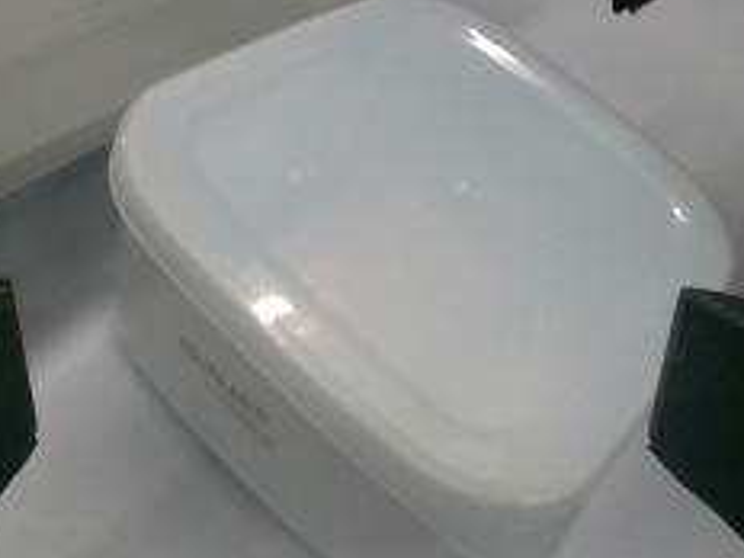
The container at column 421, row 242 is approximately 11 centimeters in width.
The scene depth at the container at column 421, row 242 is 14 centimeters.
